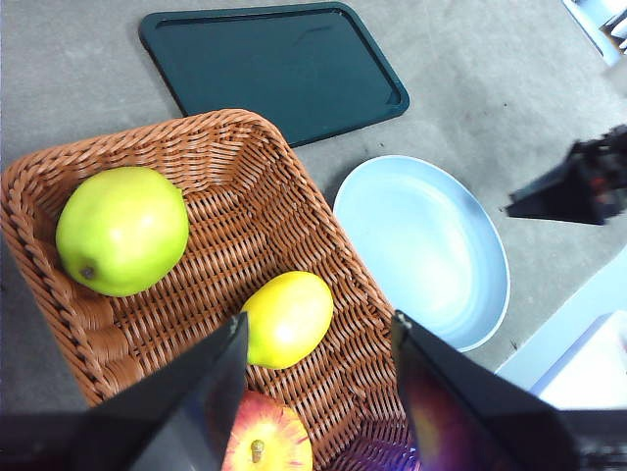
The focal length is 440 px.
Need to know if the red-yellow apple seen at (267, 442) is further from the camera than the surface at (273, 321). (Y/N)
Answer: N
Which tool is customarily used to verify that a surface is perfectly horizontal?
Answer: A spirit level
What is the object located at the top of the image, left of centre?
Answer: A dark rectangular tray
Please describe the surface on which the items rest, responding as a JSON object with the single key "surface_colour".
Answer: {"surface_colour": "grey"}
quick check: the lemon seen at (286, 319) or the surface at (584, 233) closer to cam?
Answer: the lemon seen at (286, 319)
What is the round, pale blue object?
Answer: A plate
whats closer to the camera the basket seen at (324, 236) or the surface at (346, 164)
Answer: the basket seen at (324, 236)
